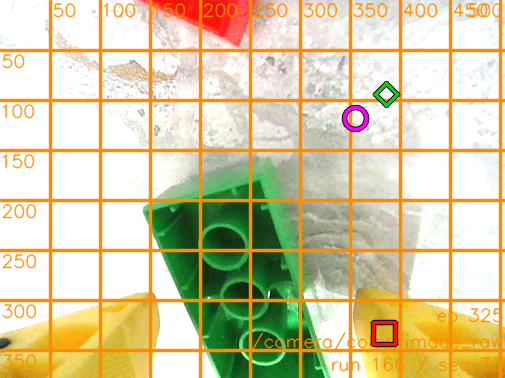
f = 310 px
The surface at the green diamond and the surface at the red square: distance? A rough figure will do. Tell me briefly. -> About 60 mm apart.
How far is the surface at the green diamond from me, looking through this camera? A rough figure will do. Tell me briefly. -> 81 mm, roughly.
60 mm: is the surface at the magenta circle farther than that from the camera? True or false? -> true
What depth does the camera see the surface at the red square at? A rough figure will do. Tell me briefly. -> 73 mm or so.
